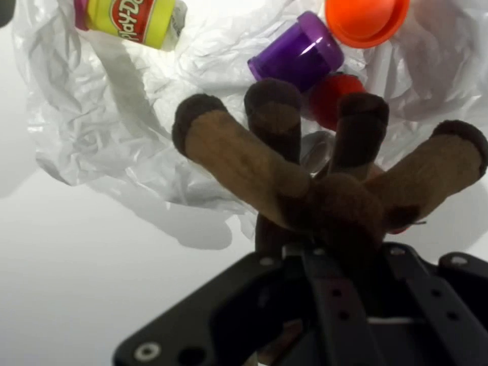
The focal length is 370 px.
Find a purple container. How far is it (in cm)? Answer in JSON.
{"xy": [302, 56], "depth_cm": 25.2}
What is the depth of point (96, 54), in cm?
25.0
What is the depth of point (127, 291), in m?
0.44
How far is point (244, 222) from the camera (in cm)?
38.3
